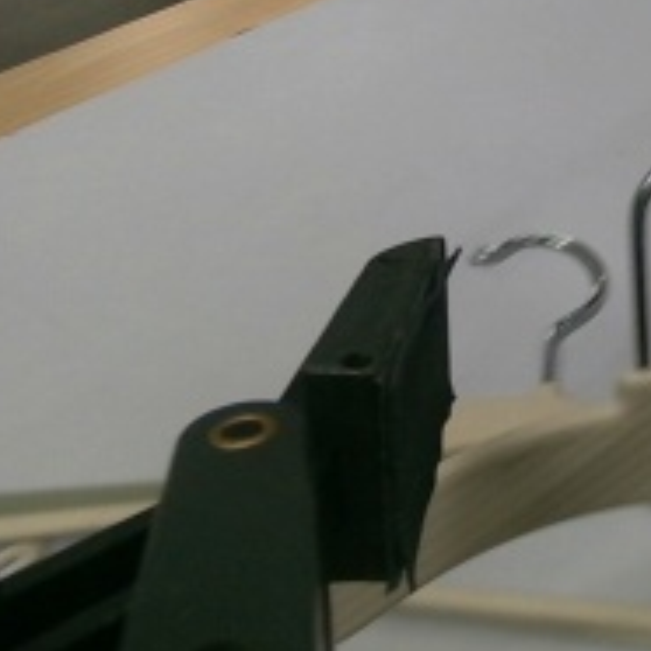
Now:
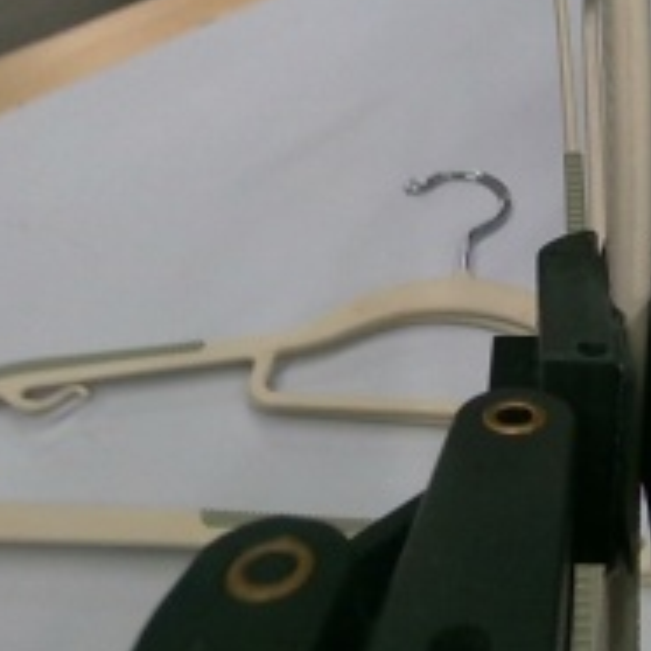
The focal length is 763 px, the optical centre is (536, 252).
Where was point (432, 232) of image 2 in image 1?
[507, 322]
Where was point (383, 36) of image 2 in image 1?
[446, 54]
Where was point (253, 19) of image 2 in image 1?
[295, 30]
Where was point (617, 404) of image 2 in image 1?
on the gripper
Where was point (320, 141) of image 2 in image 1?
[366, 189]
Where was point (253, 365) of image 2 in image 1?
hidden
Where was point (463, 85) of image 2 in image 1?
[543, 119]
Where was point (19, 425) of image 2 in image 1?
out of view
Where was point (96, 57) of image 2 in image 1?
[113, 72]
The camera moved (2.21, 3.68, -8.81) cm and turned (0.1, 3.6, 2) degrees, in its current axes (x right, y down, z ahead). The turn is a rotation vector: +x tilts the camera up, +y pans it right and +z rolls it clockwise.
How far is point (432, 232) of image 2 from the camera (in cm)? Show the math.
Match in image 1: (507, 322)
Lens distortion: small
With the camera's turn undone = (507, 322) rotated by (-0.1, -3.6, -2) degrees = (461, 325)
Parallax in y = 325 − 232 = 93 px
Pixels from centre = 325 − 252 = 73 px
Depth = (focal length × move down − pixels from centre × move ahead) / parallax = (763 × 3.68 − 73 × (-8.81)) / 93 = (2807.84 − (-643.13)) / 93 = 3450.97 / 93 = 37.1 cm
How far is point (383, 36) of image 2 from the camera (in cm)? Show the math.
Match in image 1: (446, 54)
Lens distortion: small
With the camera's turn undone = (446, 54) rotated by (-0.1, -3.6, -2) degrees = (390, 58)
Parallax in y = 58 − 36 = 22 px
Pixels from centre = 58 − 252 = -194 px
Depth = (focal length × move down − pixels from centre × move ahead) / parallax = (763 × 3.68 − (-194) × (-8.81)) / 22 = (2807.84 − 1709.14) / 22 = 1098.7 / 22 = 49.9 cm
